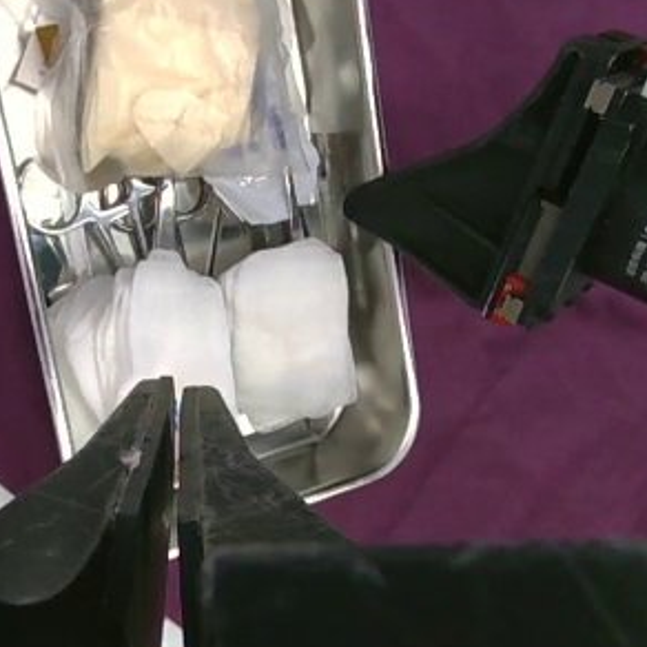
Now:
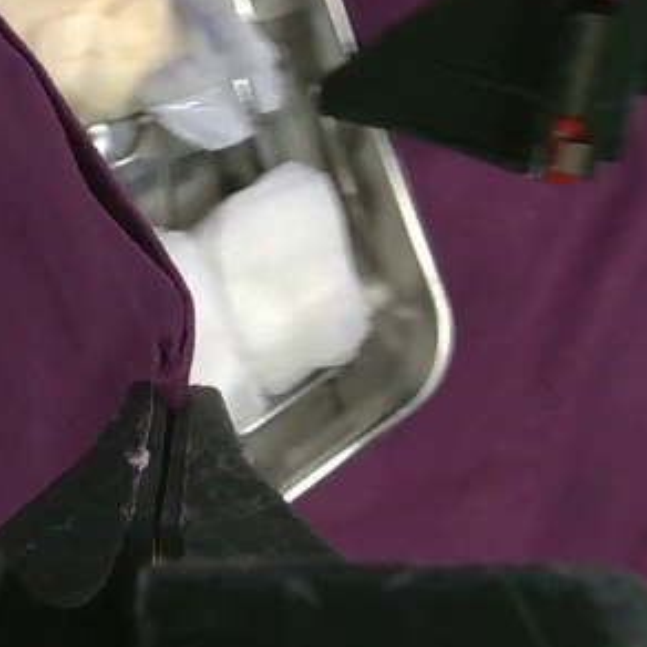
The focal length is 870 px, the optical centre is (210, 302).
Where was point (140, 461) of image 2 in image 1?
on the gripper
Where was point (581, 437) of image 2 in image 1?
out of view
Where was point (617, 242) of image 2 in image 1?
out of view
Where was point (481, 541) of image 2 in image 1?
out of view
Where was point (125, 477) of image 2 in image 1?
on the gripper
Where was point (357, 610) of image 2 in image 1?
on the gripper
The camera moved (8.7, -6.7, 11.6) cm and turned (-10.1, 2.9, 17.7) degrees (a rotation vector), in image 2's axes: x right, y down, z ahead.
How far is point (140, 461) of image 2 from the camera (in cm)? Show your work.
In image 1: it moves with the camera, so can't triangulate
Estimated depth ≈ 10.5 cm
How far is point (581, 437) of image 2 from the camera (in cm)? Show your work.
In image 1: out of view, so can't triangulate
Estimated depth ≈ 42.8 cm
